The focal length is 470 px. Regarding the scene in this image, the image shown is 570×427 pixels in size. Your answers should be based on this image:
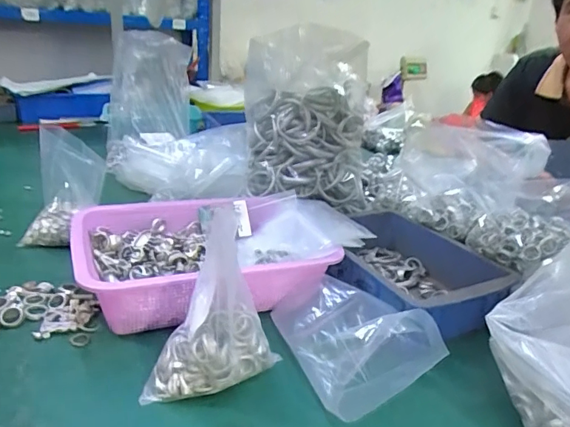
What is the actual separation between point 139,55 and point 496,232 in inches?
32.09

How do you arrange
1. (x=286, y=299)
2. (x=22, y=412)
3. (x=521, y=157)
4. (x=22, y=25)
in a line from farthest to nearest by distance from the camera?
1. (x=22, y=25)
2. (x=521, y=157)
3. (x=286, y=299)
4. (x=22, y=412)

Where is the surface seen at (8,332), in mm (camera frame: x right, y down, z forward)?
(-290, 124, 491)

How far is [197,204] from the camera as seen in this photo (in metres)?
0.68

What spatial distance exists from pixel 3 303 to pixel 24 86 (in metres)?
1.07

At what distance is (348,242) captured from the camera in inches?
23.74

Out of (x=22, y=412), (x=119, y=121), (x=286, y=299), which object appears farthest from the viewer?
(x=119, y=121)

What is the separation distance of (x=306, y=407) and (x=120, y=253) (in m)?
0.31

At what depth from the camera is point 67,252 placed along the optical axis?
0.67 meters

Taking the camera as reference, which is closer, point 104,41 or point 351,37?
point 351,37

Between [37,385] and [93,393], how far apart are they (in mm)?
51

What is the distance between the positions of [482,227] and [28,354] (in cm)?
56.0

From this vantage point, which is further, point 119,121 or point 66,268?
point 119,121

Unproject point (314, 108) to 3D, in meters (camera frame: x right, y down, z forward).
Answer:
(0.046, -0.168, 0.745)

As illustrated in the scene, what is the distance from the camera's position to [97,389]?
0.43 meters

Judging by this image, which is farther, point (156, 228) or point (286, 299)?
point (156, 228)

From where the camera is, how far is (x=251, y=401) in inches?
17.12

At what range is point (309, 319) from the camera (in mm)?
502

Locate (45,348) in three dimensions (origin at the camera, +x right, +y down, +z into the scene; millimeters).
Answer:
(-242, 136, 472)

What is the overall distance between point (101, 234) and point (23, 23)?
7.120ft

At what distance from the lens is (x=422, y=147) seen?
31.16 inches

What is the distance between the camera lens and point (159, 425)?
0.40 m

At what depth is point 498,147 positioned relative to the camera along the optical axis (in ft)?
2.26
